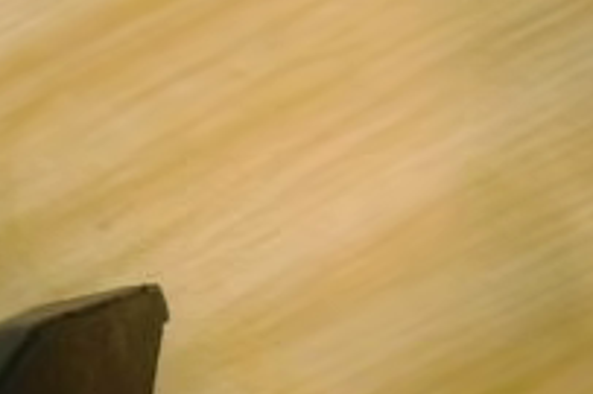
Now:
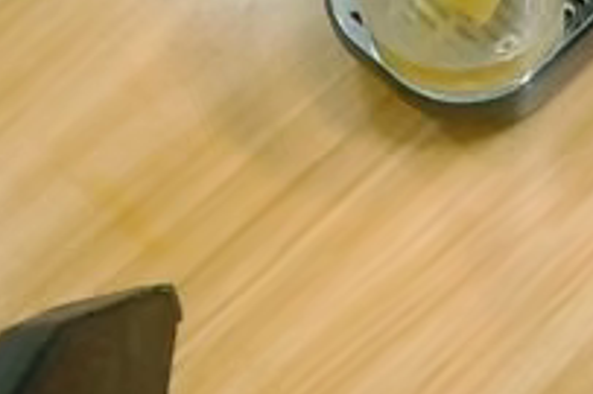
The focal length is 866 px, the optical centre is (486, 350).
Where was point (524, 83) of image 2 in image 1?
out of view
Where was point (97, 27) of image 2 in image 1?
[356, 91]
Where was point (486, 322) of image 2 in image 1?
out of view
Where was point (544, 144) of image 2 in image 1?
out of view
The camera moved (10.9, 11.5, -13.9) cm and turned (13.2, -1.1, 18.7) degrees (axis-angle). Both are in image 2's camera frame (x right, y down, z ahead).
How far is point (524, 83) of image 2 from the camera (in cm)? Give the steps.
In image 1: out of view, so can't triangulate
Estimated depth ≈ 27.3 cm
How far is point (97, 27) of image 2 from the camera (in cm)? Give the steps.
In image 1: (356, 91)
Lens distortion: small
Corrected for the turn = (356, 91) rotated by (-13.2, 1.1, -18.7) degrees = (335, 345)
Shift in y = 345 − 27 = 318 px
Pixels from centre = 345 − 350 = -5 px
Depth = (focal length × move down − pixels from centre × move ahead) / shift = (866 × 11.5 − (-5) × (-13.9)) / 318 = (9959 − 69.5) / 318 = 9889.5 / 318 = 31.1 cm
